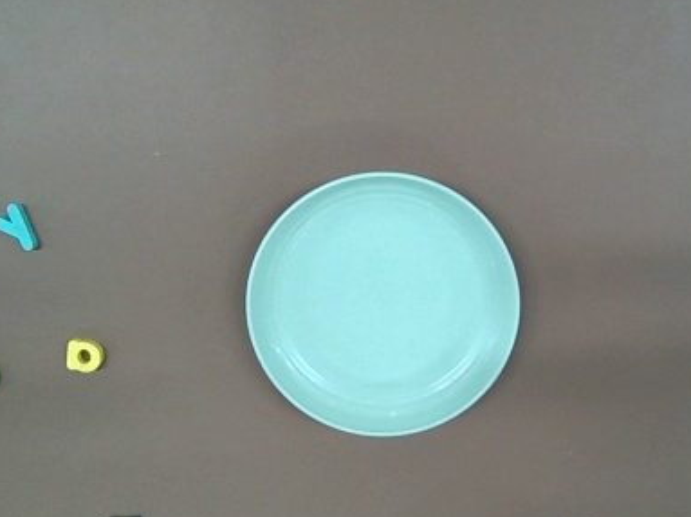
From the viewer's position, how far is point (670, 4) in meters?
0.48

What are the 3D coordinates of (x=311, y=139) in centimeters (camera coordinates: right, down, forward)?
(-2.4, -8.6, 51.3)

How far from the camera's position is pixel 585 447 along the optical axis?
543 mm

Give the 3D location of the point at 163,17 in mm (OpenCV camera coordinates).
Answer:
(-126, -168, 503)

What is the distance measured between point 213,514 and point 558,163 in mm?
390

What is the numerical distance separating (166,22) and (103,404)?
293mm

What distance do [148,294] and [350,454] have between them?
201mm

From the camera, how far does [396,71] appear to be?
0.50 m

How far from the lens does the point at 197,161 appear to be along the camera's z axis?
521 millimetres

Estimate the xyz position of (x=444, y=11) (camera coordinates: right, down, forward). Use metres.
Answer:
(0.070, -0.173, 0.491)

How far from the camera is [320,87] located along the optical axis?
0.51 metres

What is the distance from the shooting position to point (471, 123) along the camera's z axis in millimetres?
504

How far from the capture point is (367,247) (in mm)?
519

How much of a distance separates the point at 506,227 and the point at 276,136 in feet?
0.59

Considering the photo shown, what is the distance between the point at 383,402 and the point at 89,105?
0.31 m

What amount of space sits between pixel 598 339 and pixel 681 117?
176 millimetres

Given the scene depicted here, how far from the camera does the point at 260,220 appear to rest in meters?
0.53

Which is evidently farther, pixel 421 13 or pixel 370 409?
pixel 370 409

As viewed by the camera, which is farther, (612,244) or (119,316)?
(119,316)

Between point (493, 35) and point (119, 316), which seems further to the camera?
point (119, 316)

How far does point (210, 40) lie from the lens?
0.50 metres
